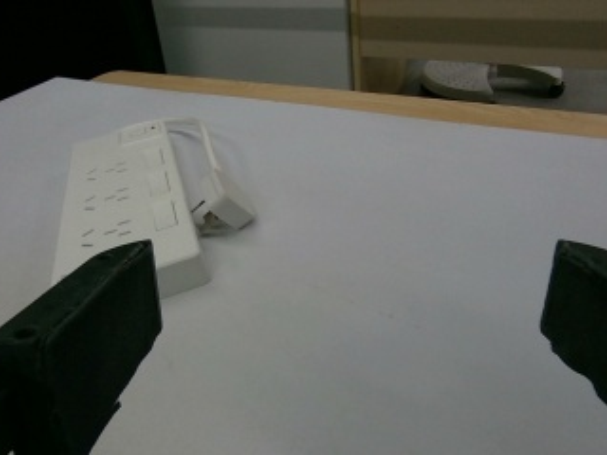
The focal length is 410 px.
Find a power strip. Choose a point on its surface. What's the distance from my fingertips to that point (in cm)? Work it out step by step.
Where the fingertips would meet: at (344, 251), depth ~ 11.2 cm
Power strip: at (124, 207), depth ~ 28.6 cm
Ahead = object depth - fingertip depth = 28.6 - 11.2 = 17.4 cm
Right of the fingertips ~ -14.0 cm
Down from the fingertips ~ -2.0 cm
Distance = sqrt(ahead**2 + right**2 + down**2) = sqrt(17.4**2 + (-14.0)**2 + (-2.0)**2) = 22.4 cm
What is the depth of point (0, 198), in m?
0.367
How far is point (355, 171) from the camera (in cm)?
33.7
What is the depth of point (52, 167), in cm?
40.2
